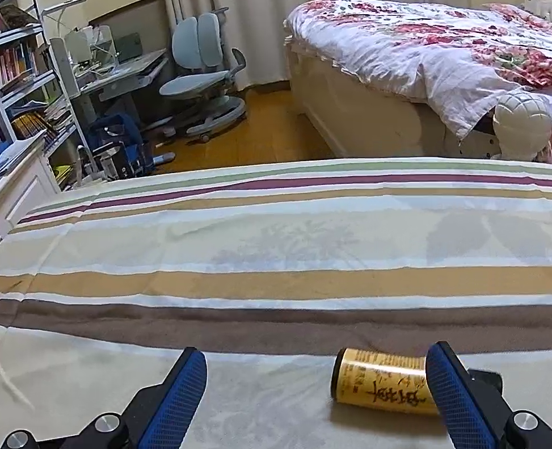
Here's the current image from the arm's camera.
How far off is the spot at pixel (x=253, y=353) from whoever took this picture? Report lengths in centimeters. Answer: 16.6 cm.
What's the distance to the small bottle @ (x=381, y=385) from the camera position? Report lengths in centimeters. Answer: 11.9 cm.
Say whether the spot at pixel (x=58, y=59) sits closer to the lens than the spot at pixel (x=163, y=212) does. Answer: Nope.
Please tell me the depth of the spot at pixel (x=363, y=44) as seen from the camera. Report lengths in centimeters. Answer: 83.4 cm.
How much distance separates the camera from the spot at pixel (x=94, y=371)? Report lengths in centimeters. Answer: 17.3 cm.
